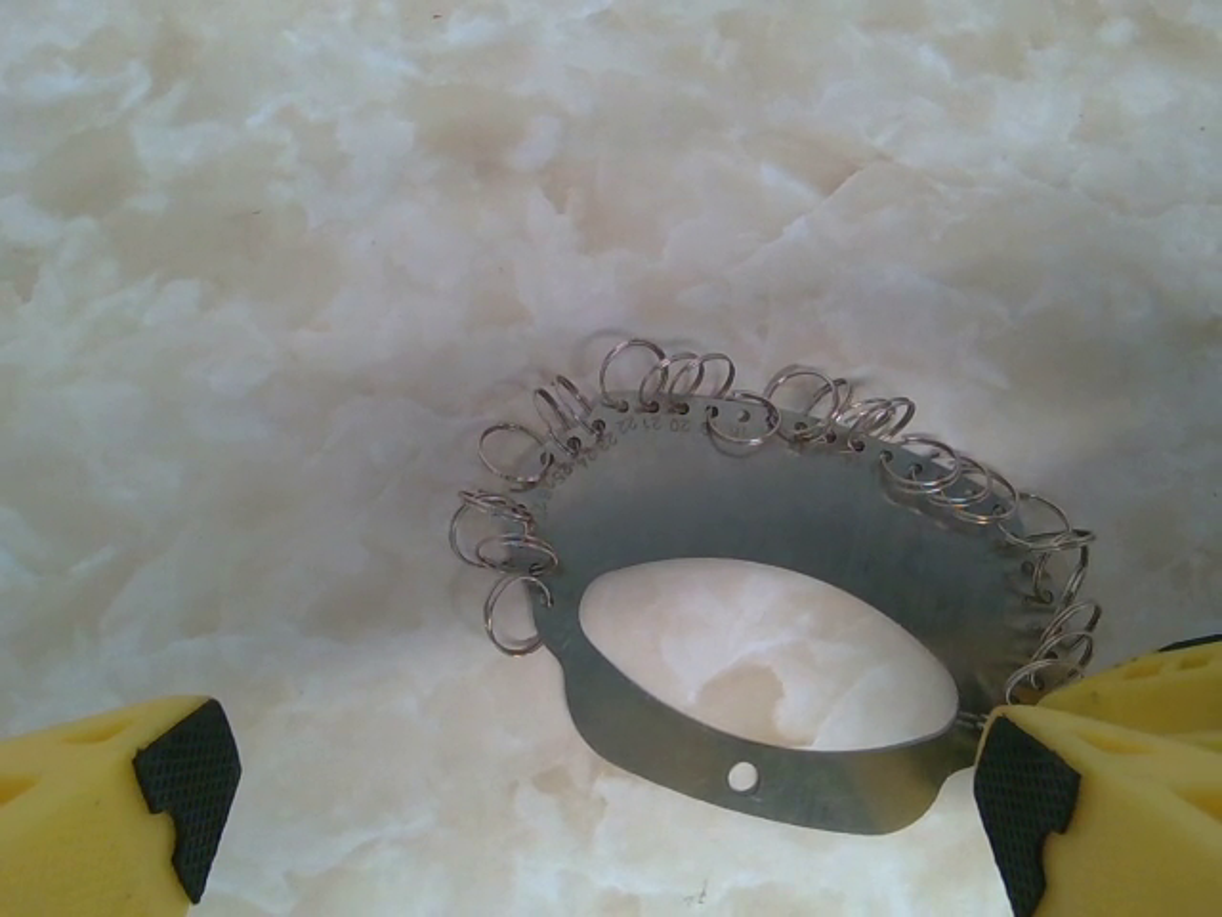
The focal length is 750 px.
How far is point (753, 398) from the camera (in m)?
0.244
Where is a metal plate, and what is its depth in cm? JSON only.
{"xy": [655, 491], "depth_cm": 23.4}
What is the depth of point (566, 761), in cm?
21.1
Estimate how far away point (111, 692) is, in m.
0.210
